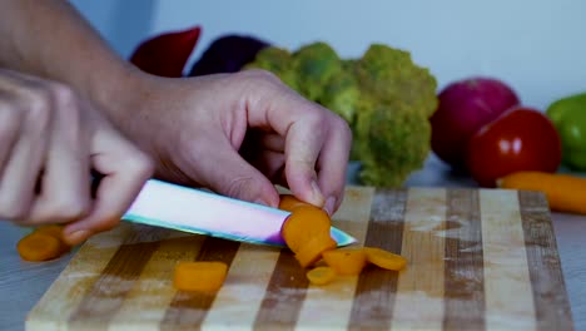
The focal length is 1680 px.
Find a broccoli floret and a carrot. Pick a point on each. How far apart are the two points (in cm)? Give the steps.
Broccoli floret: pixel (367, 103), depth ≈ 113.7 cm
Carrot: pixel (199, 276), depth ≈ 85.0 cm
Difference across the image ≈ 13.9 cm
Depth difference = 113.7 - 85.0 = 28.7 cm
Straight-line distance = sqrt(difference across the image^2 + depth difference^2) = sqrt(13.9^2 + 28.7^2) = 31.9 cm
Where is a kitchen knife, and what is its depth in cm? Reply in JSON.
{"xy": [210, 215], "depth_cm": 89.6}
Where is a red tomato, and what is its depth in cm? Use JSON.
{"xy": [514, 146], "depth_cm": 116.4}
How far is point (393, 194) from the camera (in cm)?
104.1
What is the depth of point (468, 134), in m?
1.229
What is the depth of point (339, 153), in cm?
95.5
